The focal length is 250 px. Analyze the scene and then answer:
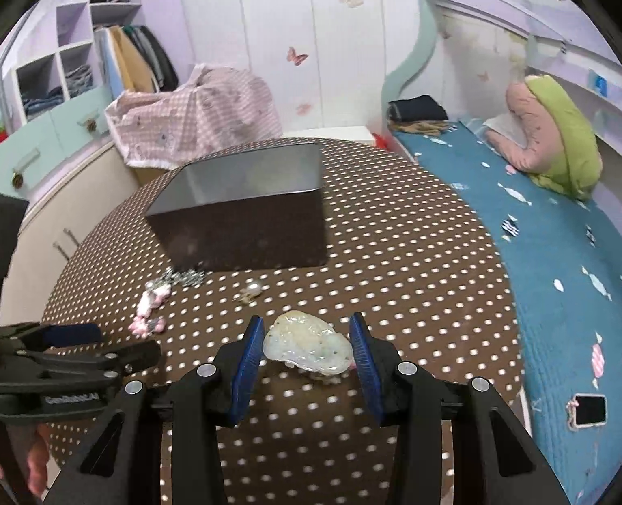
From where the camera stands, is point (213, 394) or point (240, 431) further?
point (240, 431)

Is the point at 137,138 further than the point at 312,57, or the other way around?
the point at 312,57

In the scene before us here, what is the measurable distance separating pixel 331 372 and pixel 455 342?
9.2cm

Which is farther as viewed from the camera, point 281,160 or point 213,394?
point 281,160

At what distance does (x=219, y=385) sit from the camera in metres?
0.069

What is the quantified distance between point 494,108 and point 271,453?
6.682ft

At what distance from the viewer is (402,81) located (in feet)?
3.937

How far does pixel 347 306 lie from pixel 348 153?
0.267m

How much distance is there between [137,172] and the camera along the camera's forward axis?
89.9 centimetres

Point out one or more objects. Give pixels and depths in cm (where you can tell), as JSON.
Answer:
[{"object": "metal box", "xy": [243, 220], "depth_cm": 17.0}, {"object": "blue bed", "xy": [552, 256]}, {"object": "pale jade pendant", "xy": [306, 346], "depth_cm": 11.1}, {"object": "round worktop", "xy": [410, 252], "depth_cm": 20.2}]

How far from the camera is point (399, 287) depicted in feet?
0.583

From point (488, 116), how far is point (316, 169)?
6.113ft

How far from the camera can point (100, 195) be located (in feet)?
2.331

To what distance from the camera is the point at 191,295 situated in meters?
0.193

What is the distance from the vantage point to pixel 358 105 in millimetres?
1376

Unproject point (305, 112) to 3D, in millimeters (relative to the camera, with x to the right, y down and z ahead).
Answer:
(-28, -885, 1418)

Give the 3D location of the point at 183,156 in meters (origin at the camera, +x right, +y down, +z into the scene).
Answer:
(-0.469, -0.361, 0.800)

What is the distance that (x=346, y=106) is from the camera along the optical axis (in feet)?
4.536
